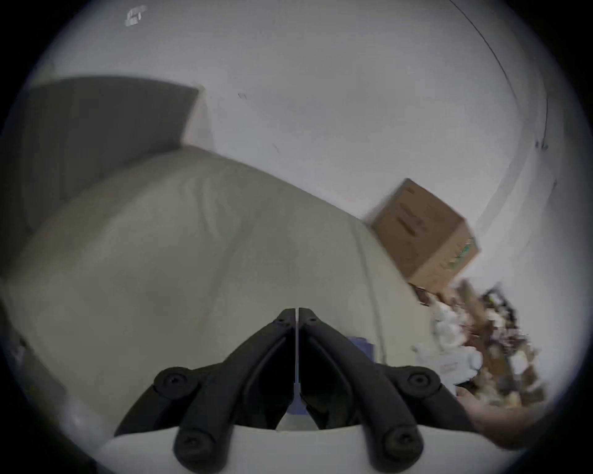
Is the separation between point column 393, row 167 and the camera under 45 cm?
No
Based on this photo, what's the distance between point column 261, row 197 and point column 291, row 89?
About 67.7 cm
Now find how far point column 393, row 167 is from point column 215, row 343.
About 135.0 cm
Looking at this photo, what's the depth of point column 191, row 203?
About 47.1 cm
